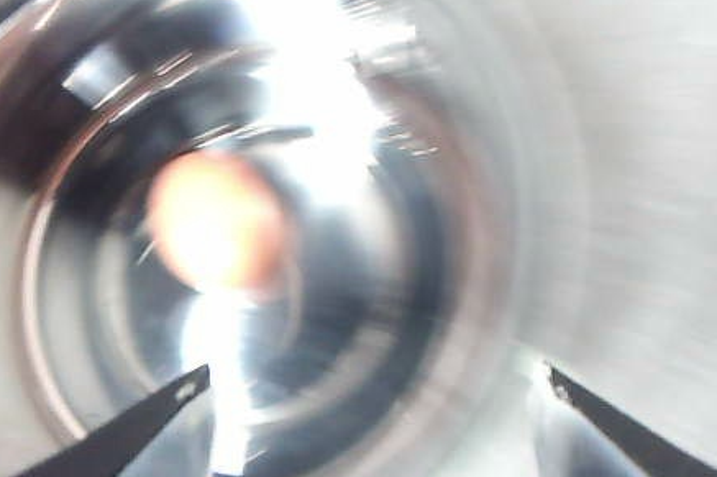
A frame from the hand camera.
With respect to the gripper tips, the lateral displacement of the pot located at <2, 176> is 141 mm to the left.
The Euclidean distance from the gripper fingertips to the egg located at <219, 222> is 156 mm.
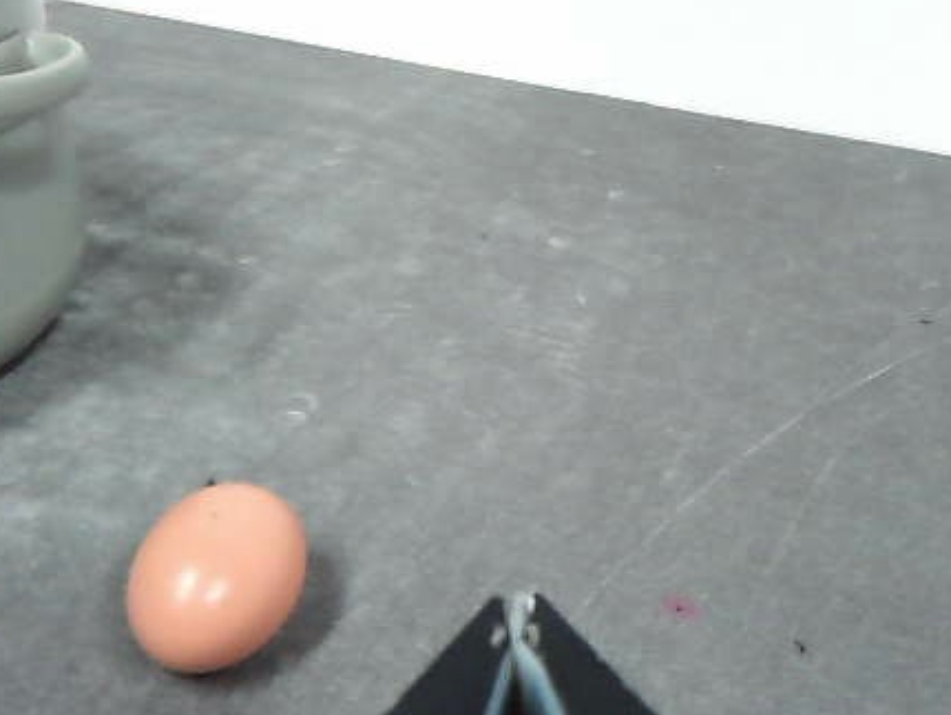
With respect to the gripper tips, the lateral displacement of the egg is 74 mm to the left.
